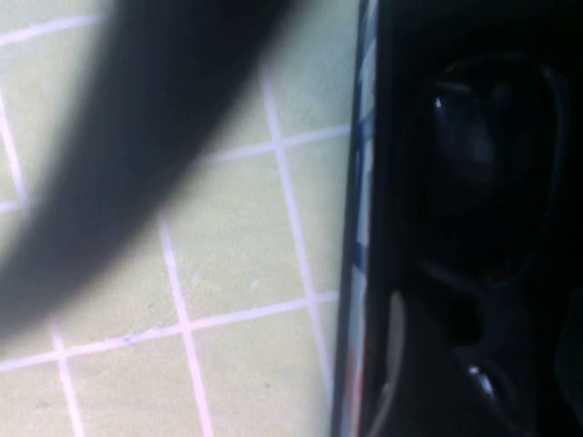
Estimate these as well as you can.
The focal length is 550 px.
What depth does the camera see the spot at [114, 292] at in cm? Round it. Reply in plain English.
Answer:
It's roughly 17cm from the lens.
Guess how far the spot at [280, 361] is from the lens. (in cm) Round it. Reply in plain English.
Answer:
The depth is 17cm.
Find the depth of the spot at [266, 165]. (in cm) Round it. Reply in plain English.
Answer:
Looks like 16cm.
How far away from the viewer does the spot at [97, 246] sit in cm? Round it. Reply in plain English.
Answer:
The camera is 17cm from the spot at [97, 246].
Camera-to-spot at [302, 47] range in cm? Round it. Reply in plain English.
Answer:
Estimated at 16cm.
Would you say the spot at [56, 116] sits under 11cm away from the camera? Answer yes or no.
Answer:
no
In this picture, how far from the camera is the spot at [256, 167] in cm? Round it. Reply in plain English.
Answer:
Roughly 16cm from the viewpoint.
